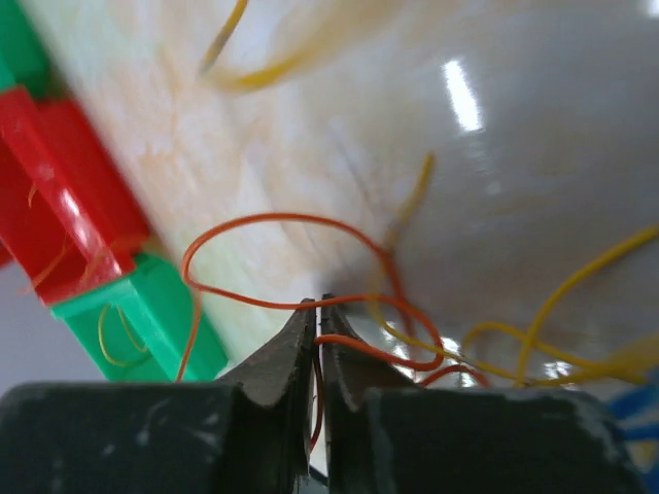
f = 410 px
remaining gripper advance to the green plastic bin @ [154, 301] (cm)? Digits only.
6.8
In which lateral direction, left or right, does the green plastic bin @ [154, 301] sit relative to the gripper?
left
